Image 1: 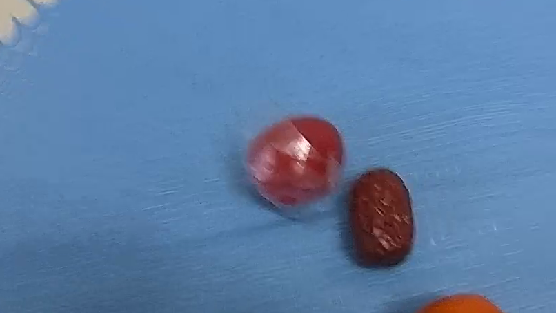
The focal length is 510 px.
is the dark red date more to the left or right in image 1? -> Right
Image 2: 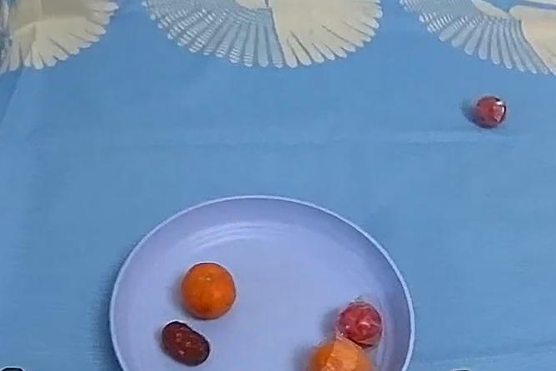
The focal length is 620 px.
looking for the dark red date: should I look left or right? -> Left
